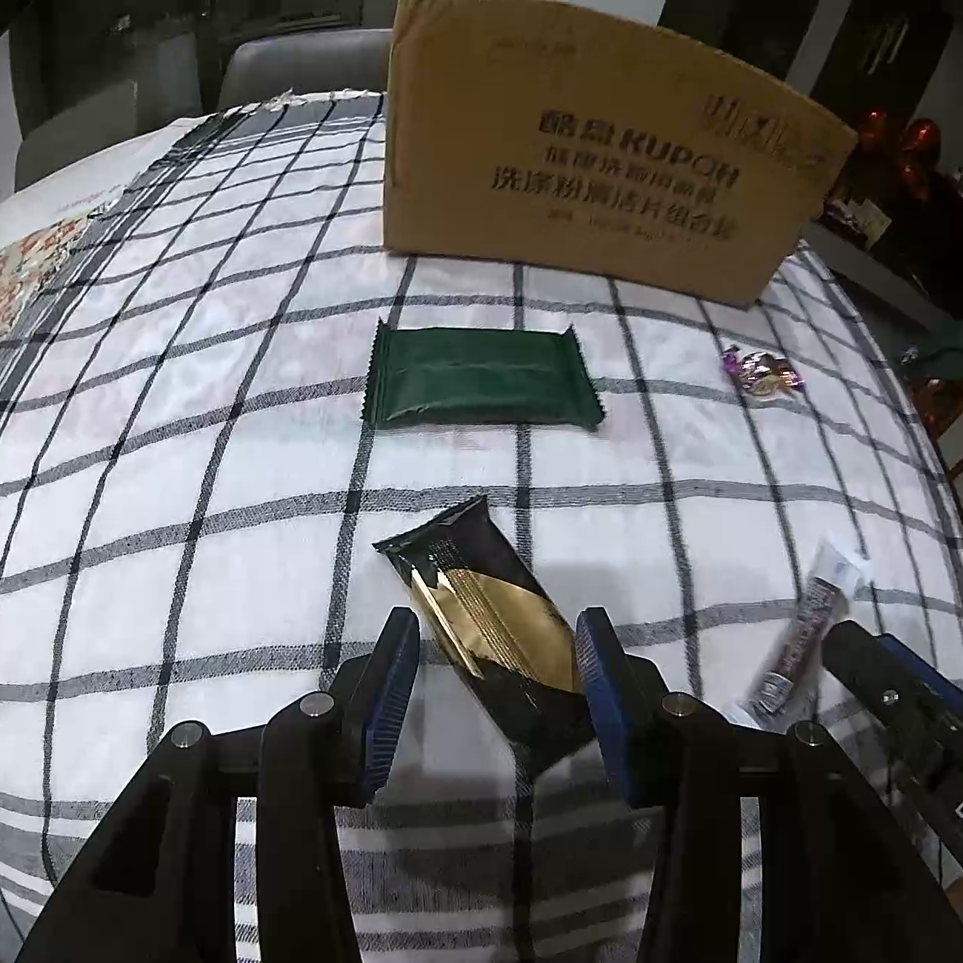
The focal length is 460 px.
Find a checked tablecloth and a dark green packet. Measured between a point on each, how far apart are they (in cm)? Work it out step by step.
Checked tablecloth: at (207, 444), depth: about 15.3 cm
Dark green packet: at (481, 378), depth: about 17.2 cm
Difference in the image plane: about 11.1 cm
Depth difference = 17.2 - 15.3 = 1.9 cm
Distance = sqrt(difference in the image plane^2 + depth difference^2) = sqrt(11.1^2 + 1.9^2) = 11.3 cm
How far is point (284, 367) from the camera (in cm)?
17.4
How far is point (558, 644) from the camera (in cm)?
13.1
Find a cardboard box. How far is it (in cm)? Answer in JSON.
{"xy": [577, 148], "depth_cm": 15.9}
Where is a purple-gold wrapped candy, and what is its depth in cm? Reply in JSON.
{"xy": [762, 371], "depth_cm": 20.1}
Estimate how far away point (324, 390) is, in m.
0.172
